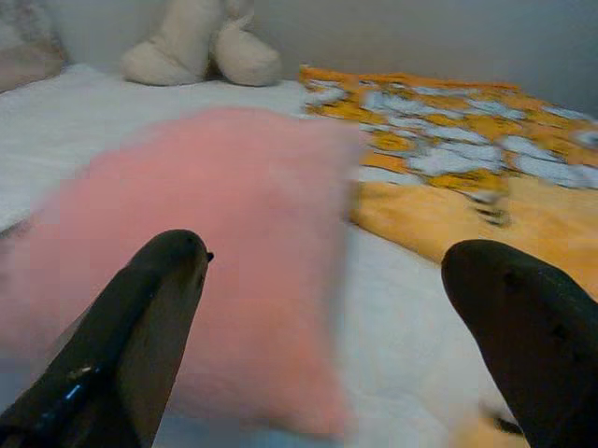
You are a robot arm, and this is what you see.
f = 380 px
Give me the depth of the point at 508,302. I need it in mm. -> Close to 77 millimetres.
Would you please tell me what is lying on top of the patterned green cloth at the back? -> The patterned cloth at the back is actually orange, yellow and whitish-grey rather than green, and nothing is clearly lying on top of it.
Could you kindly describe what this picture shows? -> Two dark gripper fingers reach over a white, bed-like surface holding a fluffy pink cushion, a patterned orange cloth and some yellow fabric, with beige stuffed shapes near a grey wall behind.
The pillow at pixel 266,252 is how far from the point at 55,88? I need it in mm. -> Roughly 1031 millimetres in a straight line.
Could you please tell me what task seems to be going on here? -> Possibly handling soft items on a bed
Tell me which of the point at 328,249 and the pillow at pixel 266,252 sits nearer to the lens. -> The nearer one is the pillow at pixel 266,252.
